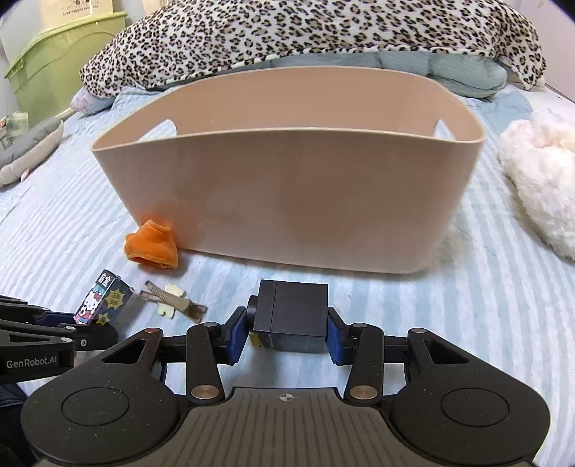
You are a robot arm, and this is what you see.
**How far away from the viewer does point (90, 208) sit?**
30.8 cm

**distance camera point (192, 189)**
16.2 cm

**Pick the nearer of point (226, 66) and point (196, 172).**
point (196, 172)

**Point (403, 360) vs point (437, 222): is the first one nearer the camera?**
yes

**Range to point (95, 308)?**
15.7 cm

